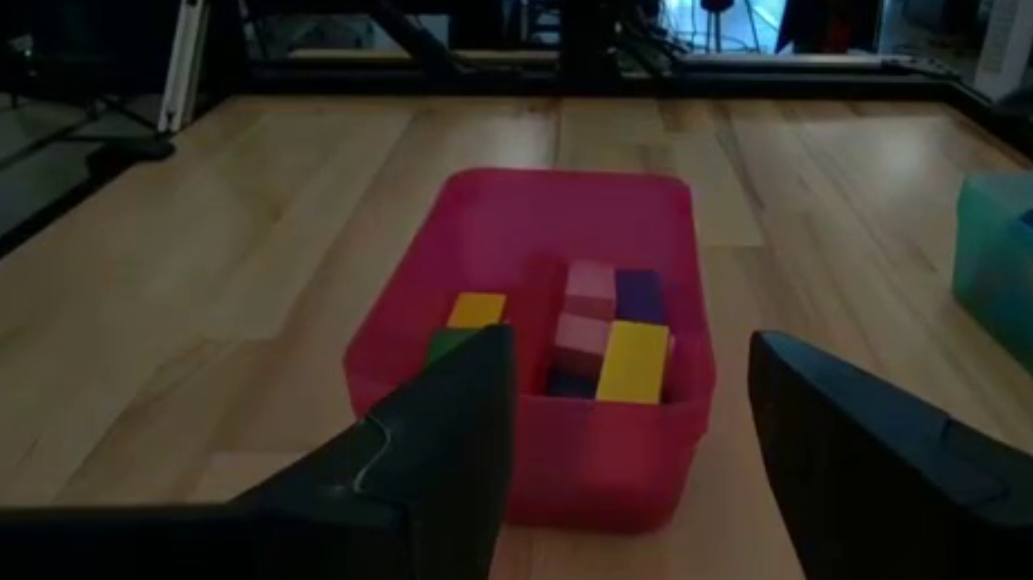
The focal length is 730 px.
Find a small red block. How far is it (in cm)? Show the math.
Position in the image: (581, 331)
Edge pixels: (574, 373), (585, 316)
Size in pixels = √((585 − 574)² + (373 − 316)²) = 58 px
Actual size ≈ 2.6 cm
Depth = focal length × actual size / size in pixels = 730 × 2.6 / 58 = 32.7 cm
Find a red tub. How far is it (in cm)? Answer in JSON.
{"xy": [516, 224], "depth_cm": 39.7}
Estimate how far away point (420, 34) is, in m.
0.708
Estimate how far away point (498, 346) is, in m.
0.098
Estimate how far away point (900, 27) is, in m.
4.200
